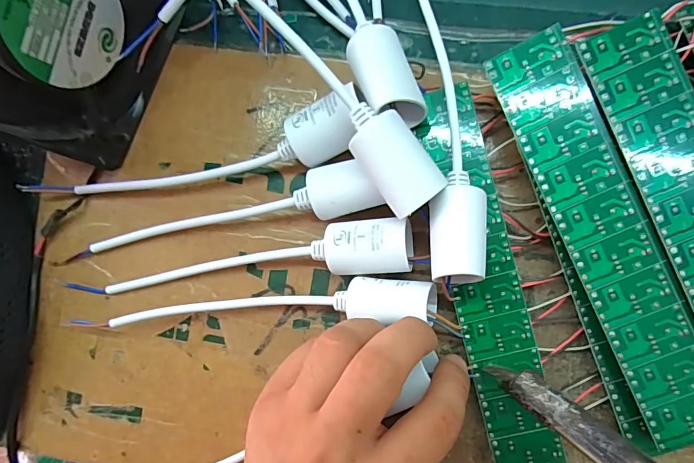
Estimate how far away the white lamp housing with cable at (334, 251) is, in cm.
23.4
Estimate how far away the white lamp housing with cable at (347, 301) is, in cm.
23.5
